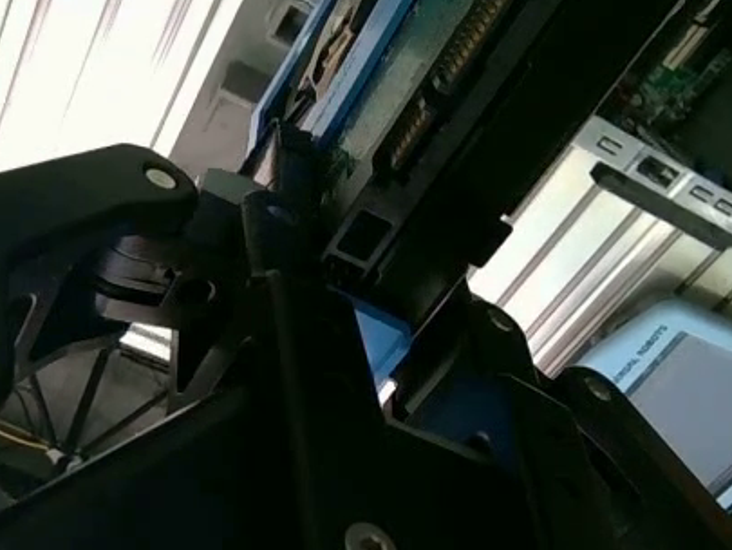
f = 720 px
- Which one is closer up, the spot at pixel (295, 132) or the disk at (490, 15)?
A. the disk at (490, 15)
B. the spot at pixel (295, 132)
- A.
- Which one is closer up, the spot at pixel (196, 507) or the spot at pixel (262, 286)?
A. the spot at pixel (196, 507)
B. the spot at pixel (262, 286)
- A.
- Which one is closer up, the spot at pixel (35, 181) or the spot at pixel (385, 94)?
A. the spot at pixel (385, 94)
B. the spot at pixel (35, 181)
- B.
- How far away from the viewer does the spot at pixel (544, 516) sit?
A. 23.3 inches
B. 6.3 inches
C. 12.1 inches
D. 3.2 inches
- D.
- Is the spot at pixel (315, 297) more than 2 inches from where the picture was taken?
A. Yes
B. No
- A.
